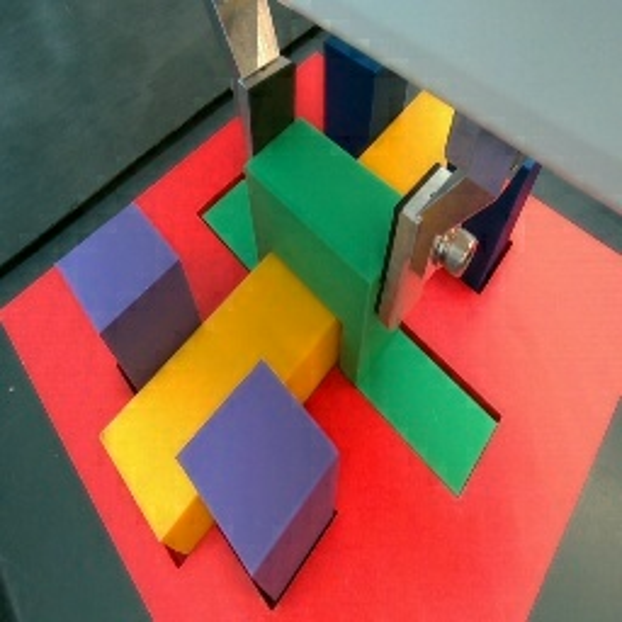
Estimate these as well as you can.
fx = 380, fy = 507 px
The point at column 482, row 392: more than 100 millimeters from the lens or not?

Yes

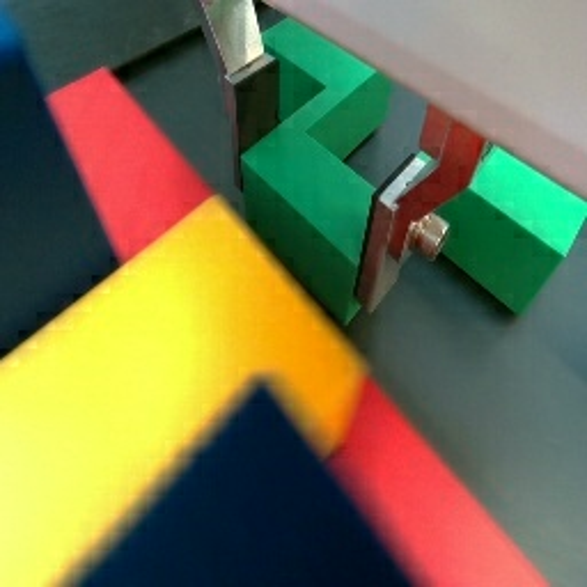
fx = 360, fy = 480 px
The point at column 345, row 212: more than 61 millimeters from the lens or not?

Yes

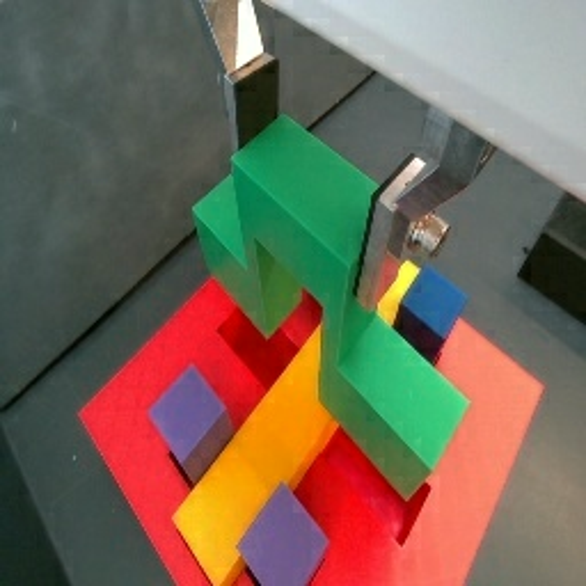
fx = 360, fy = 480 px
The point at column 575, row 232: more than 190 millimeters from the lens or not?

Yes

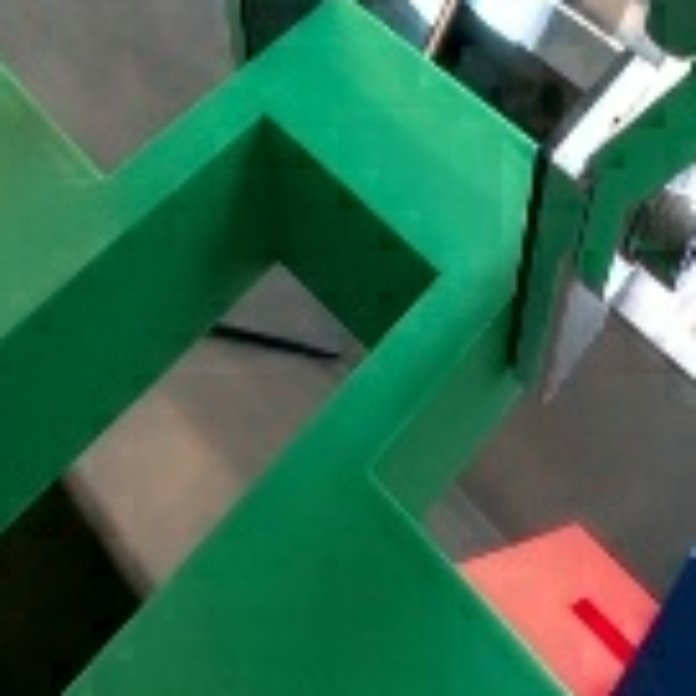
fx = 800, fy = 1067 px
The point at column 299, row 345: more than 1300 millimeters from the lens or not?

No

